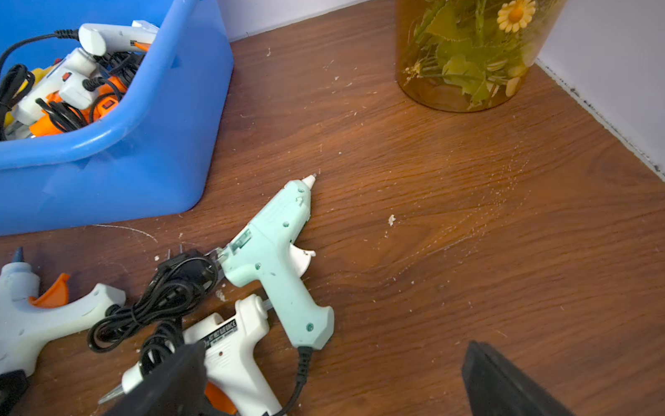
> Depth check: which is nearer the camera, point (426, 275) or point (380, 211)?
Point (426, 275)
> what depth is point (582, 383) at
Measure in mm. Roughly is fine.
Around 185 millimeters
> How far would I have to move to get from point (582, 383) to point (129, 264) in a straight line (mm)? Roughly is fine.
Around 375 millimeters
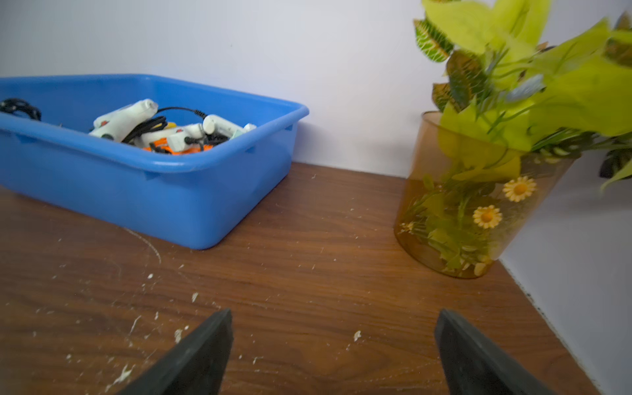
> what depth is point (523, 70) at
Measure in mm. Roughly is fine.
Around 182 millimeters
> How far would I have to move to get from point (156, 322) to point (331, 355) in a straight line (mm)? Roughly is fine.
Around 165 millimeters
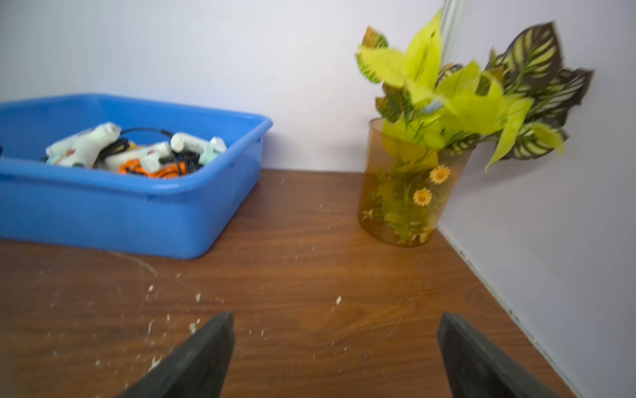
> what depth is point (147, 87) at
Measure in mm. Roughly is fine.
Around 460 millimeters
> How far would I have to move to get from point (147, 87) to point (204, 269) in a straight line (mm)? Roughly is fine.
Around 401 millimeters
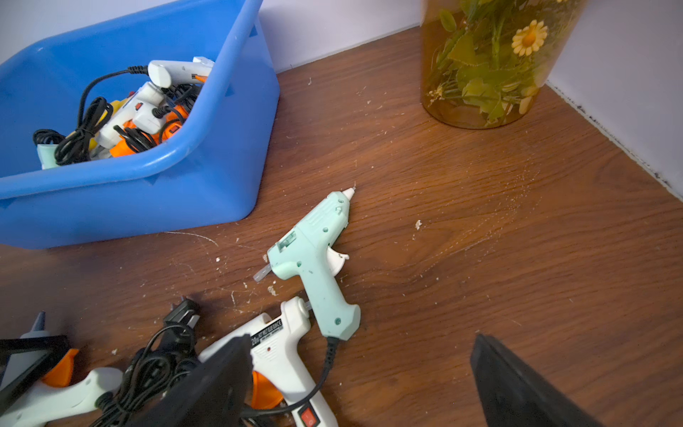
> what depth is point (480, 358) at
Measure in mm. Roughly is fine.
Around 89 millimeters
> How far would I have to move to get from point (403, 351) to point (535, 321) in a straight line (mm)? Roughly is fine.
Around 107 millimeters
